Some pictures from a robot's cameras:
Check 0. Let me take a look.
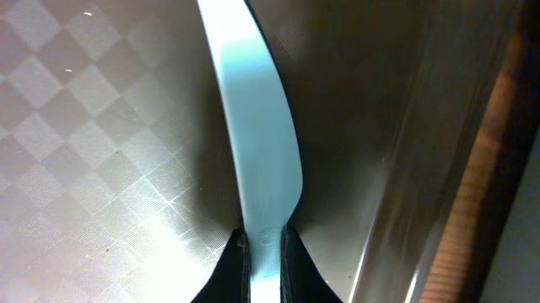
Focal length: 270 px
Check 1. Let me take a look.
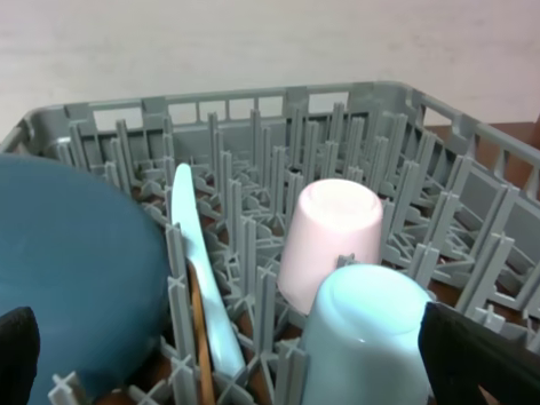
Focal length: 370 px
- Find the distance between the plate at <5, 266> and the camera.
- Approx. 17.8 centimeters.
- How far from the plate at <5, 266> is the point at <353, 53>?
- Approx. 54.5 centimeters.
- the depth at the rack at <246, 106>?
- Approx. 49.3 centimeters.
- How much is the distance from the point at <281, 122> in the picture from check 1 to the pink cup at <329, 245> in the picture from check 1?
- Approx. 29.8 centimeters.
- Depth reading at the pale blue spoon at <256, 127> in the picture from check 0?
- Approx. 8.8 centimeters.
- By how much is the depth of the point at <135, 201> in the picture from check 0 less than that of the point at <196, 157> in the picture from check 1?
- 40.7 centimeters.
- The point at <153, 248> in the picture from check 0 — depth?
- Approx. 9.9 centimeters.
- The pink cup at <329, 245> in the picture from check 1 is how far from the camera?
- Approx. 24.8 centimeters.
